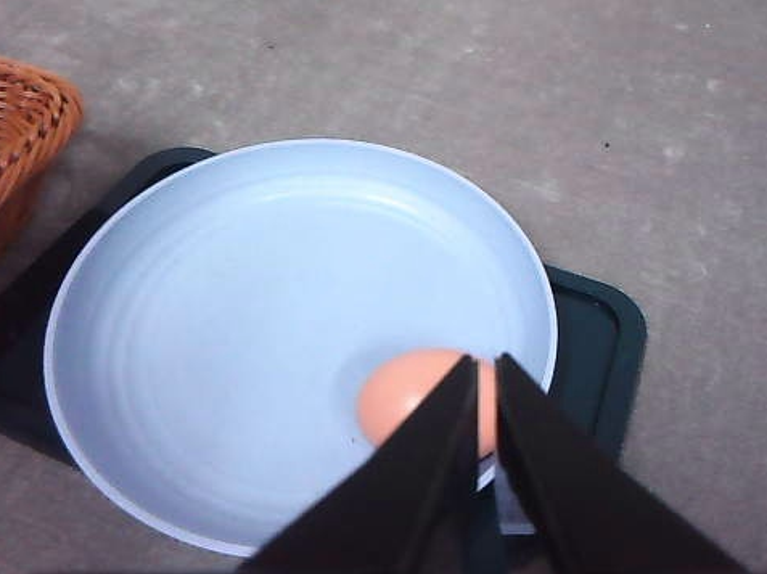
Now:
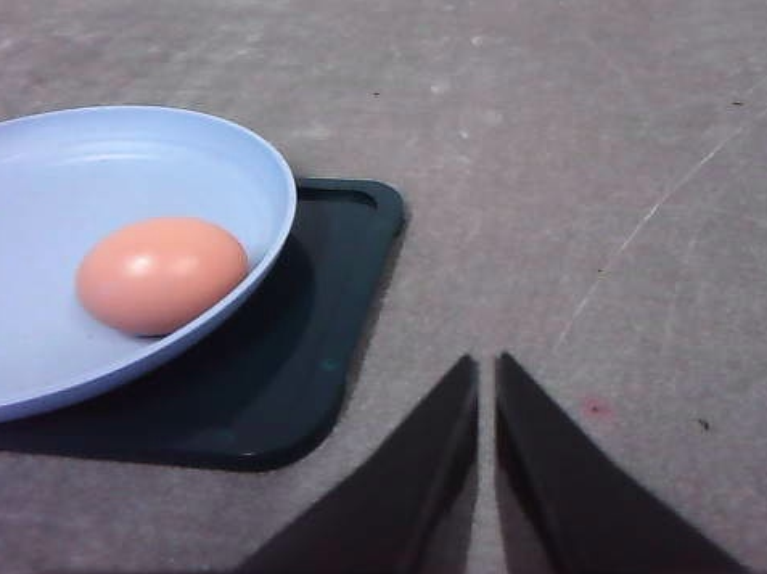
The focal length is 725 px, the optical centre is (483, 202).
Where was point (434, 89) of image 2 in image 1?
[669, 153]
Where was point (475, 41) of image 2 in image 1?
[711, 87]
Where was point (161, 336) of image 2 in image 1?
hidden
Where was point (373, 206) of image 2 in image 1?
[616, 325]
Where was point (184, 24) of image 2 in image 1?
out of view
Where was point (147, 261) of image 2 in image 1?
hidden
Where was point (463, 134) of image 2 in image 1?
[701, 230]
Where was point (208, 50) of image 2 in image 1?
[434, 38]
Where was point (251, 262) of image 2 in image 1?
hidden
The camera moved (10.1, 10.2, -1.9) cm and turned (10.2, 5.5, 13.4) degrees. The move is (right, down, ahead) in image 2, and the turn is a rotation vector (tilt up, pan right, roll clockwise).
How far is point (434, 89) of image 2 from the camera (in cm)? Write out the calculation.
Same point in image 1: (669, 153)
Lens distortion: small
Without the rotation = (669, 153) rotated by (-10.2, -5.5, -13.4) degrees = (596, 248)
Shift in x = 596 - 434 = 162 px
Pixels from centre = 596 - 483 = 113 px
Depth = (focal length * move right - pixels from centre * move ahead) / shift = (725 * 10.1 - 113 * (-1.9)) / 162 = (7322.5 - (-214.7)) / 162 = 7537.2 / 162 = 46.5 cm
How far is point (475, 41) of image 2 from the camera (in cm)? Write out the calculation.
Same point in image 1: (711, 87)
Lens distortion: small
Without the rotation = (711, 87) rotated by (-10.2, -5.5, -13.4) degrees = (617, 178)
Shift in x = 617 - 475 = 142 px
Pixels from centre = 617 - 483 = 134 px
Depth = (focal length * move right - pixels from centre * move ahead) / shift = (725 * 10.1 - 134 * (-1.9)) / 142 = (7322.5 - (-254.6)) / 142 = 7577.1 / 142 = 53.4 cm
